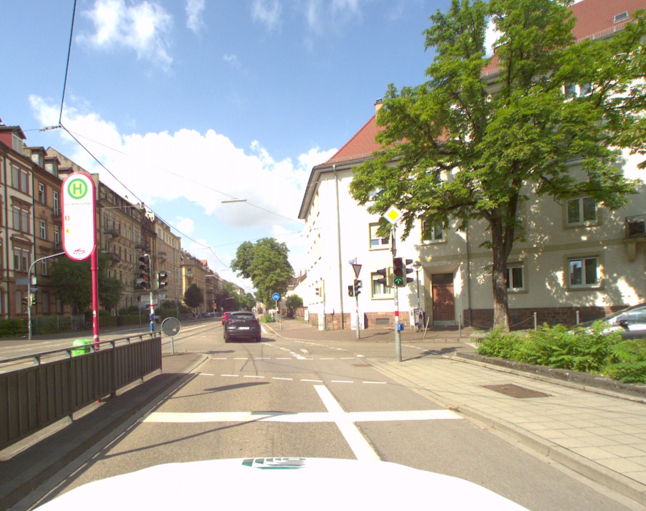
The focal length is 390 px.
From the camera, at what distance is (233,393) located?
6.86 meters

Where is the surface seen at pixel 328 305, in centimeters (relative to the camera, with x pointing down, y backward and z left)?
(320, -2515, -21)

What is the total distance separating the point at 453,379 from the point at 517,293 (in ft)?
50.7

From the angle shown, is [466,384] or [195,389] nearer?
[195,389]

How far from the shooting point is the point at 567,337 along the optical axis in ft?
26.7

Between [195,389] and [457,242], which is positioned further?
[457,242]

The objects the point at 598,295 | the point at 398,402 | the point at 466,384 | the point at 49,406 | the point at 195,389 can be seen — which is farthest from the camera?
the point at 598,295

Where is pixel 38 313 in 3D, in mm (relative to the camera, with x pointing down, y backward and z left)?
(5319, -33876, 27424)

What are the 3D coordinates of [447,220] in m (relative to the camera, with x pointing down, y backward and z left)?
(-1.53, -20.26, -5.79)

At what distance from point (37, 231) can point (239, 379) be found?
123 ft

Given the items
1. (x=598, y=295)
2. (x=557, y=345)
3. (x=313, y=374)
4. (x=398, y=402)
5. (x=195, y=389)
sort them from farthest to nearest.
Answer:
(x=598, y=295), (x=313, y=374), (x=557, y=345), (x=195, y=389), (x=398, y=402)

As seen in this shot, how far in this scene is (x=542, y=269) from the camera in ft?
71.4

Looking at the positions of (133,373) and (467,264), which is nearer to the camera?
(133,373)

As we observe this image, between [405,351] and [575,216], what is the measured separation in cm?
1345

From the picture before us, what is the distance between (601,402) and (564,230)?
17.6 meters

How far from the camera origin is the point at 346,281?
2512 centimetres

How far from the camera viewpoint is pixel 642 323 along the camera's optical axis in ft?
35.7

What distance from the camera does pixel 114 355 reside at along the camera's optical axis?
5.96 meters

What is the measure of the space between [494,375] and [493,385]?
112cm

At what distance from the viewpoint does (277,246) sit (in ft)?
213

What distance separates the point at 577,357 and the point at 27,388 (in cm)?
894

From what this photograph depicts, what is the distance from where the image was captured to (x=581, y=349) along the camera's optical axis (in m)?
7.90

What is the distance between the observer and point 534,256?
21974 millimetres
